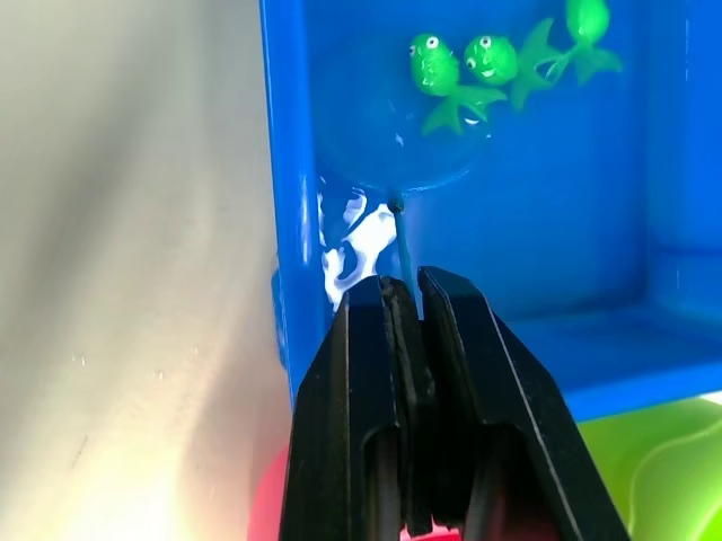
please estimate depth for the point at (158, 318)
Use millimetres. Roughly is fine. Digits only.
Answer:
190
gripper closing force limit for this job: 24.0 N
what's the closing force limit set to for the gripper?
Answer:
24.0 N
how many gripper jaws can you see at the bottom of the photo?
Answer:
two jaws
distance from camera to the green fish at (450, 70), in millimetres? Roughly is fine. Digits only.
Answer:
172
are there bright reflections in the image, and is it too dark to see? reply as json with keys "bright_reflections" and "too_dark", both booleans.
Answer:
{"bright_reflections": true, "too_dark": false}
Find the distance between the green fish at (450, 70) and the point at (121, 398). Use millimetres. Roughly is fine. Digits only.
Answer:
195
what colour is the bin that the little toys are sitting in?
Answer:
the bin is blue.
